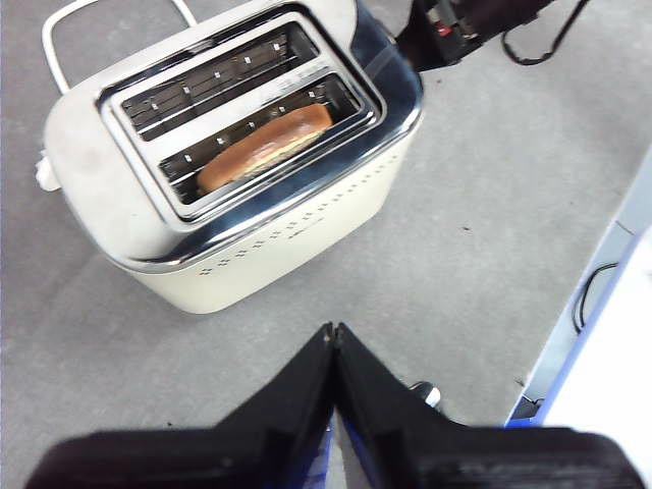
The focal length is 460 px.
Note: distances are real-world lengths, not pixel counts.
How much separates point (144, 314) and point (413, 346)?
0.263 metres

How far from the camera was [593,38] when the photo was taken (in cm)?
59.6

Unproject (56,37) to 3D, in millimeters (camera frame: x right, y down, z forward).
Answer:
(-320, -240, 534)

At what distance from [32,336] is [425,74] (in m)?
0.502

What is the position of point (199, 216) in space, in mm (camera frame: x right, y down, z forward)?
(-84, -18, 290)

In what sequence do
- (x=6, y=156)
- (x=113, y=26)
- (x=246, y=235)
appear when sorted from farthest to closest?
1. (x=113, y=26)
2. (x=6, y=156)
3. (x=246, y=235)

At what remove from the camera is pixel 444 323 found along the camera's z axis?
1.530ft

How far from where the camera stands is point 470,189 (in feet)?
1.689

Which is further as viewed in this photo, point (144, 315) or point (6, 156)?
point (6, 156)

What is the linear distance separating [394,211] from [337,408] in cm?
39.9

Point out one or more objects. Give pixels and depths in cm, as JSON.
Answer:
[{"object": "bread", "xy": [267, 146], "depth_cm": 29.1}]

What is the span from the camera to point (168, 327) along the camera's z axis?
444 mm

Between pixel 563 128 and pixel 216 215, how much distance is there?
44.8 cm

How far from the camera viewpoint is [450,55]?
0.376m

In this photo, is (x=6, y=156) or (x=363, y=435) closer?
(x=363, y=435)

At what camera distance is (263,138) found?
0.955 feet

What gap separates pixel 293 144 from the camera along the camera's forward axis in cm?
30.2

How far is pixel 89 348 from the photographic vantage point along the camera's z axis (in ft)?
1.418
